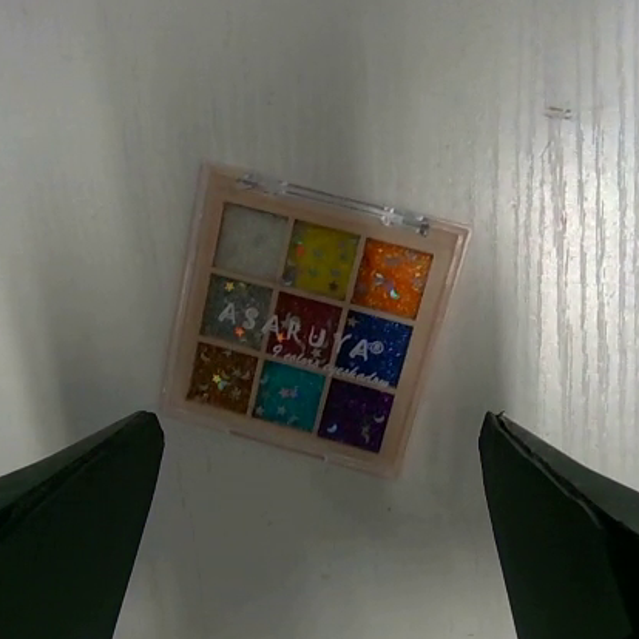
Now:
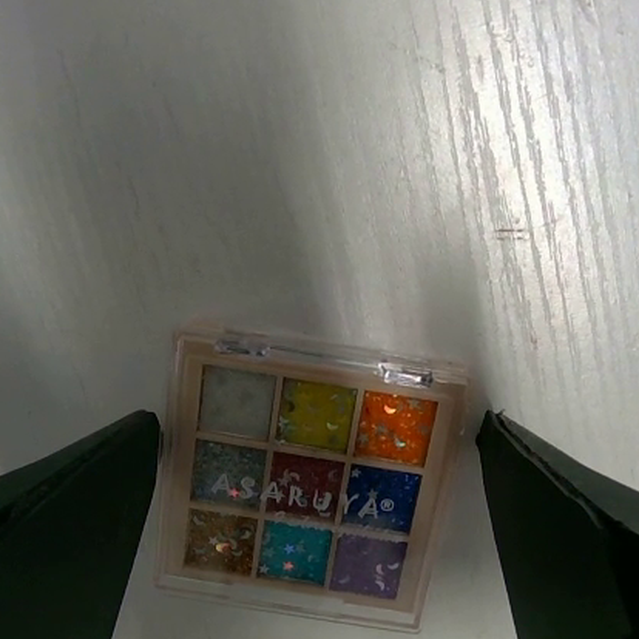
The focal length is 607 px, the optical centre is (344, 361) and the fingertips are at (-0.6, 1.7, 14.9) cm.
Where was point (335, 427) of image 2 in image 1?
[336, 273]
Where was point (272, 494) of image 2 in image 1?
[272, 327]
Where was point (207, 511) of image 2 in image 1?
[213, 346]
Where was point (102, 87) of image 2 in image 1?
out of view
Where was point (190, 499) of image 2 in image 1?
[200, 332]
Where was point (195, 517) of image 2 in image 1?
[202, 353]
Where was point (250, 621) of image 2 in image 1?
[244, 453]
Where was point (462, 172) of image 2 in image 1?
[524, 46]
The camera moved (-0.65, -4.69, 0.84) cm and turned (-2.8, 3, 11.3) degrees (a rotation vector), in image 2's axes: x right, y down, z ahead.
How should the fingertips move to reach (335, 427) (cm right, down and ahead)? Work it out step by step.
Match in image 1: (336, 273)
Lens distortion: small
With the camera's turn undone = (336, 273) rotated by (2.8, -3, -11.3) degrees = (284, 249)
Parallax in y = 249 - 427 = -178 px
Pixels from centre = 249 - 361 = -112 px
Depth = (focal length · move down - pixels from centre · move ahead) / parallax = (607 · (-4.69) - (-112) · 0.84) / (-178) = (-2846.83 - (-94.08)) / (-178) = -2752.75 / (-178) = 15.5 cm
Right of the camera = (x - centre x) · depth / focal length = (335 - 344) · 15.5 / 607 = -0.2 cm
Down from the camera = (y - centre y) · depth / focal length = (427 - 361) · 15.5 / 607 = 1.7 cm
Offset = (right, down, depth) - fingertips = (-0.2, 1.7, 15.5) - (-0.6, 1.7, 14.9) = (0.4, 0.0, 0.6) cm
Is that point where the fingertips would close? yes
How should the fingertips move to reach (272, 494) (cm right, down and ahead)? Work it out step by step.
Match in image 1: (272, 327)
Lens distortion: small
With the camera's turn undone = (272, 327) rotated by (2.8, -3, -11.3) degrees = (231, 315)
Parallax in y = 315 - 494 = -179 px
Pixels from centre = 315 - 361 = -46 px
Depth = (focal length · move down - pixels from centre · move ahead) / parallax = (607 · (-4.69) - (-46) · 0.84) / (-179) = (-2846.83 - (-38.64)) / (-179) = -2808.19 / (-179) = 15.7 cm
Right of the camera = (x - centre x) · depth / focal length = (272 - 344) · 15.7 / 607 = -1.9 cm
Down from the camera = (y - centre y) · depth / focal length = (494 - 361) · 15.7 / 607 = 3.4 cm
Offset = (right, down, depth) - fingertips = (-1.9, 3.4, 15.7) - (-0.6, 1.7, 14.9) = (-1.3, 1.7, 0.8) cm
Is that point where the fingertips would close? maybe
